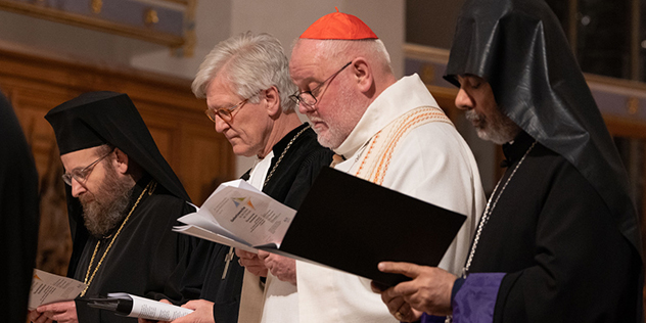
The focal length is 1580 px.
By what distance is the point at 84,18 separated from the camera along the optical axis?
14281 mm

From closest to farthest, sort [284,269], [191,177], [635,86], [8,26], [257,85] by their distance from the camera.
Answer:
[284,269], [257,85], [8,26], [191,177], [635,86]

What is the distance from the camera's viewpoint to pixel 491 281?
4309 millimetres

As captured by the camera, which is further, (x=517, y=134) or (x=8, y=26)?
(x=8, y=26)

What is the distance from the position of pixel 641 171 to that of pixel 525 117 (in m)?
20.1

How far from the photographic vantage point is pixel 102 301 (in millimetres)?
6637

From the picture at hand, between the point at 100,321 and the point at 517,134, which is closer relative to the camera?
the point at 517,134

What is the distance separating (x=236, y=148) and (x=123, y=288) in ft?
3.42

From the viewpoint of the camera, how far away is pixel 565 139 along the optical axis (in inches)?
171

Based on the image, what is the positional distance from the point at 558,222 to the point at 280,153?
344 cm

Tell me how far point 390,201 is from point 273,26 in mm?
10129

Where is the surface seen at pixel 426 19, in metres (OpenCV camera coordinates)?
(1.39, -1.90, 21.20)

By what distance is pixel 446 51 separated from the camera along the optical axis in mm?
20031

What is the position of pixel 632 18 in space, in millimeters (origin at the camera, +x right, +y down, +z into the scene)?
(4651, -2145, 23734)

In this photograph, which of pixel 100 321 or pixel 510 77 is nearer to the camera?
pixel 510 77

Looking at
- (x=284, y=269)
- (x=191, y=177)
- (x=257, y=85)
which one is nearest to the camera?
(x=284, y=269)

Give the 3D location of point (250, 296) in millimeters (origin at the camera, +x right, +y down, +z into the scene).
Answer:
(-308, 579, 6746)

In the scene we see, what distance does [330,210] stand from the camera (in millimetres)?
4152

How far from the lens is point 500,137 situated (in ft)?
15.6

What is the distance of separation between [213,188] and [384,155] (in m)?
10.1

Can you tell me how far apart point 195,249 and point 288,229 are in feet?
12.6

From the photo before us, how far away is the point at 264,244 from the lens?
15.7 ft

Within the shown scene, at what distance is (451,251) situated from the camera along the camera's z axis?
5.30 m
